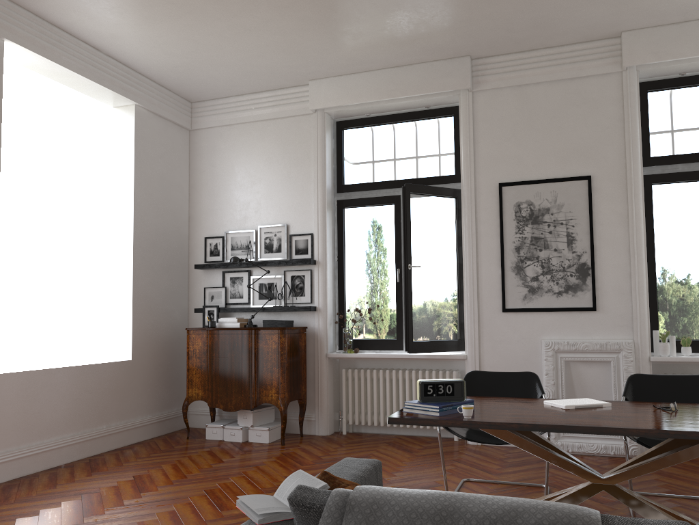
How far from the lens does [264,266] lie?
23.1 ft

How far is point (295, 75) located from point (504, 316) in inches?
137

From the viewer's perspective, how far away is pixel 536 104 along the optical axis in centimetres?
616

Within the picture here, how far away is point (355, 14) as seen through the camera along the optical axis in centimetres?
539

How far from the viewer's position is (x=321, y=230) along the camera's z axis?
6.85 metres

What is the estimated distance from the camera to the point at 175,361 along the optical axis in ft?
23.4

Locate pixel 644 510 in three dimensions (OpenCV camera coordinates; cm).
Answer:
(158, 126, 325)

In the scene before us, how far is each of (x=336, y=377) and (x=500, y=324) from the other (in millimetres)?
2021

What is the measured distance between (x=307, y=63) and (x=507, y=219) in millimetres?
2672

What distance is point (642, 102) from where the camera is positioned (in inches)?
238

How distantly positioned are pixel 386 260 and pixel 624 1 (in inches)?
133

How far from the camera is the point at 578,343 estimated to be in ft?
19.1

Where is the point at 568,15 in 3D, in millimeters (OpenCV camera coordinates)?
(1975, -2347, 5464)

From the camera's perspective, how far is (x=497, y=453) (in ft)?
18.8

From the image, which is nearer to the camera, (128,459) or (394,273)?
(128,459)

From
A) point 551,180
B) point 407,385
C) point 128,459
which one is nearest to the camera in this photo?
point 128,459

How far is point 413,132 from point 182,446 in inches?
166

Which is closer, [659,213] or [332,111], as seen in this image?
[659,213]

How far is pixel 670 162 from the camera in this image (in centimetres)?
594

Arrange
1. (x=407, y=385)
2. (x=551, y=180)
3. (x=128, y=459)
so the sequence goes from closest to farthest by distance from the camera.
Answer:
1. (x=128, y=459)
2. (x=551, y=180)
3. (x=407, y=385)

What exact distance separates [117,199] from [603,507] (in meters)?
5.50

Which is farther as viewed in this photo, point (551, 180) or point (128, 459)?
point (551, 180)

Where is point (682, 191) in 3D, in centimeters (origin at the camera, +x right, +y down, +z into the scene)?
(325, -82, 591)
